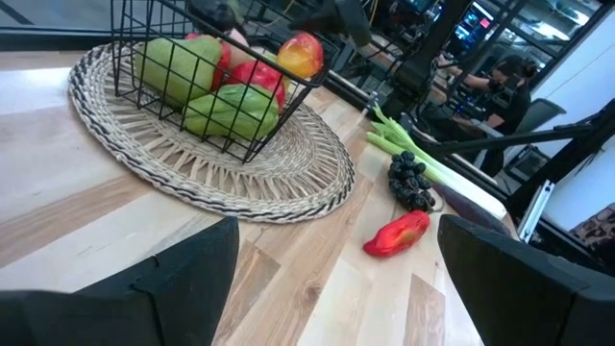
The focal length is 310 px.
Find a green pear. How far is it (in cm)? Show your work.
Location: (178, 58)
Edges: (135, 73), (214, 69)
Span in pixels = sqrt((214 - 135)**2 + (73 - 69)**2) = 79 px
True span ~ 9.3 cm
Depth = focal length * true span / span in pixels = 310 * 9.3 / 79 = 36.5 cm
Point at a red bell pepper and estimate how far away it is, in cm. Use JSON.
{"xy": [398, 235], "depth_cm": 35.7}
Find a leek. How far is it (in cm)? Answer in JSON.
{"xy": [389, 138], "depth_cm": 65.4}
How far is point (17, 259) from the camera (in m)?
0.18
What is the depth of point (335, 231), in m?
0.35
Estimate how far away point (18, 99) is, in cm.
27.0
